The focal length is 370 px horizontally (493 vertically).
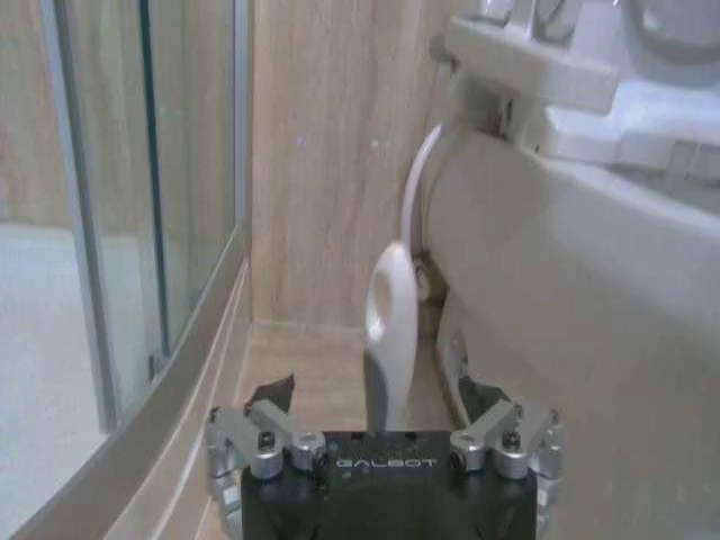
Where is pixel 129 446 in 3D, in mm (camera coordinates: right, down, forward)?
(-224, 122, 349)

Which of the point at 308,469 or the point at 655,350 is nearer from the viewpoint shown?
the point at 308,469

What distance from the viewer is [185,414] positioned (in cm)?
44.4

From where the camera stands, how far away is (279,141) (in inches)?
30.06

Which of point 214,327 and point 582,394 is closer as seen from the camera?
point 582,394

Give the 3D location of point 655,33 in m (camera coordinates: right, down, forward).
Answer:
(0.357, -0.223, 0.447)

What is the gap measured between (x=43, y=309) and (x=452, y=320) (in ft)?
2.50

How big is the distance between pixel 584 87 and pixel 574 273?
14.8cm

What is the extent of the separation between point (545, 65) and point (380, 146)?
0.52 meters

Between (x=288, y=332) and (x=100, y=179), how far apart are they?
56.9 cm

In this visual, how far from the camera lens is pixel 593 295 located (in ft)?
1.17

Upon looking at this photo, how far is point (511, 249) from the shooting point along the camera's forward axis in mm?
470

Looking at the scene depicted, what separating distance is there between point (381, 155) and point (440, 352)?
14.18 inches

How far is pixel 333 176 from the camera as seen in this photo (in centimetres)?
79.4

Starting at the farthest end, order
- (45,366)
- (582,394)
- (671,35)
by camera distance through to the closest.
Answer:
(45,366), (671,35), (582,394)

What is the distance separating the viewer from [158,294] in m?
0.41

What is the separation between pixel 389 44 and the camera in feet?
2.38

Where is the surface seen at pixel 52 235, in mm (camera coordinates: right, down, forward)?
(-647, -62, 756)

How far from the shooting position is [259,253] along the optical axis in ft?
2.73

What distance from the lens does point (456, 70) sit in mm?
608

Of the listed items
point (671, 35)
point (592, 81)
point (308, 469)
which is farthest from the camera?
point (671, 35)

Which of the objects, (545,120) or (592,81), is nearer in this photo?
(592,81)

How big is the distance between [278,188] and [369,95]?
24.3cm
